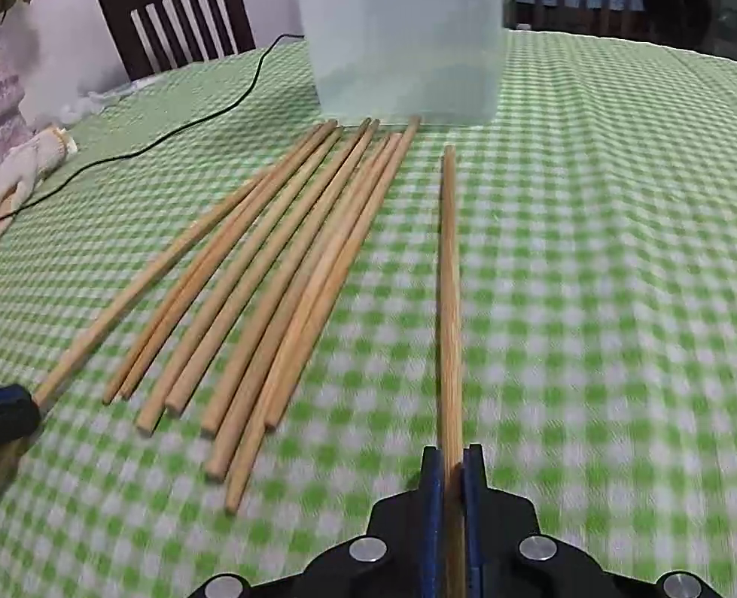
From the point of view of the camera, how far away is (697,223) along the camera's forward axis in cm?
18.4

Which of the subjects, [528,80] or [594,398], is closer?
[594,398]

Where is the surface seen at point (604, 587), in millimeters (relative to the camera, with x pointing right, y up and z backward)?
(37, -48, -58)

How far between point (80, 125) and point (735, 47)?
238.2 cm

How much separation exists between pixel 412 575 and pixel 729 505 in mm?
97

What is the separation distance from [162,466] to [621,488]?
0.478 feet

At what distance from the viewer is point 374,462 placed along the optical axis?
0.13m

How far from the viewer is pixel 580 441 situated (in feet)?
0.40

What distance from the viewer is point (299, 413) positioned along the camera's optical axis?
0.15 meters

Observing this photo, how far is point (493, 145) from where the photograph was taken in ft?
0.87

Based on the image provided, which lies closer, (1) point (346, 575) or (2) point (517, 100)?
(1) point (346, 575)

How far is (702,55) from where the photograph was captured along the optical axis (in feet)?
1.47

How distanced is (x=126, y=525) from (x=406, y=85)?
0.29 metres

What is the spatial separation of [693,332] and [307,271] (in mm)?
154

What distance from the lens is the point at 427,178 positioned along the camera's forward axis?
244 mm

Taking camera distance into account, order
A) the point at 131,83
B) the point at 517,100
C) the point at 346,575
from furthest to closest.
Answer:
the point at 131,83, the point at 517,100, the point at 346,575

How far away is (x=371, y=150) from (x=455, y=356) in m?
0.17

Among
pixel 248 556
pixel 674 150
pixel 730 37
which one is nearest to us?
pixel 248 556

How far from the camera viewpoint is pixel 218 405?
15.0 cm

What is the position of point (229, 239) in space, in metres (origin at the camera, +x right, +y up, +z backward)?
(-0.071, 0.030, -0.227)

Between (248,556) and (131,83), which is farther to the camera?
(131,83)

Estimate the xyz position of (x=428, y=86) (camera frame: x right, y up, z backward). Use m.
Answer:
(0.034, 0.140, -0.281)

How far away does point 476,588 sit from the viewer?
68 mm
